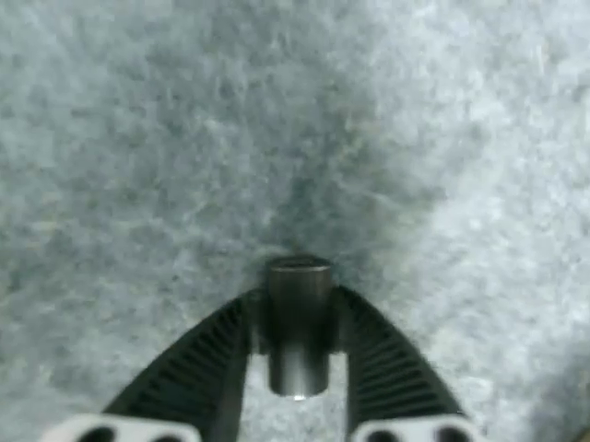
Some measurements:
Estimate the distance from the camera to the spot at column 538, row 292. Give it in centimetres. 12.7 centimetres
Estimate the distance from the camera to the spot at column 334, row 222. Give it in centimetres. 11.5 centimetres
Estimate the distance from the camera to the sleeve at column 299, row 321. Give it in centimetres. 10.5 centimetres
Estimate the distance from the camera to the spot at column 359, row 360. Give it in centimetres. 9.3 centimetres
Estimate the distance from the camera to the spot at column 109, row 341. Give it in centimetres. 10.9 centimetres
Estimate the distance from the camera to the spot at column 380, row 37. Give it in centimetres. 11.4 centimetres
